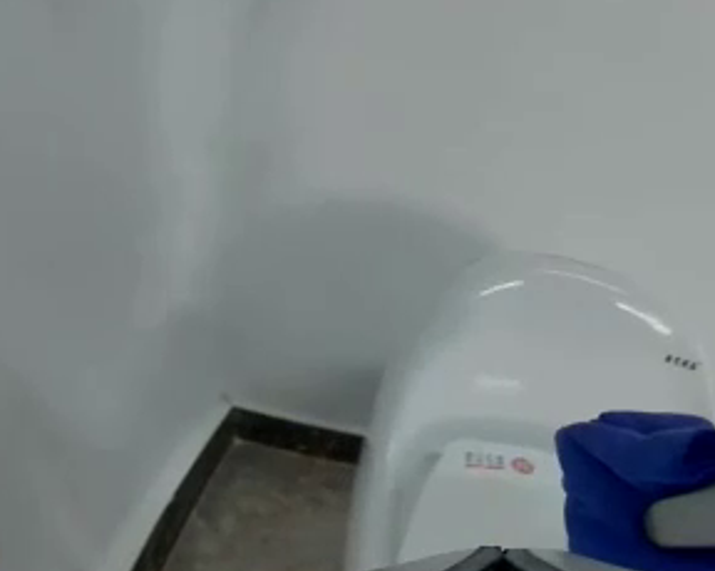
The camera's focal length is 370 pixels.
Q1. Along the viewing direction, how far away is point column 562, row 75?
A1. ~518 millimetres

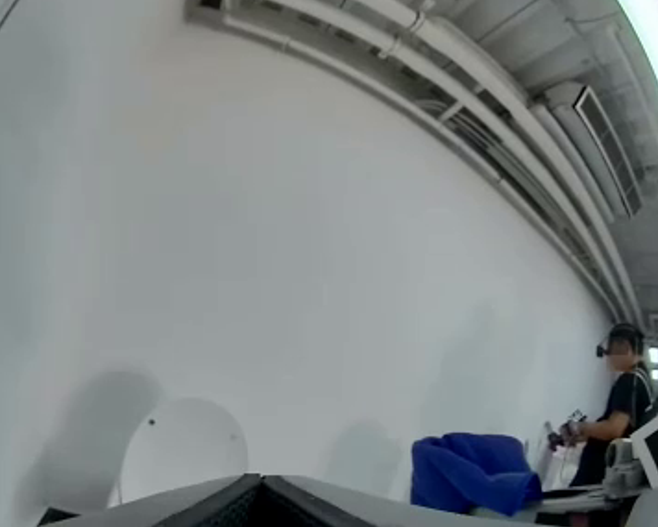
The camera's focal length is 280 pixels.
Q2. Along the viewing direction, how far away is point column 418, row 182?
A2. ~1766 millimetres

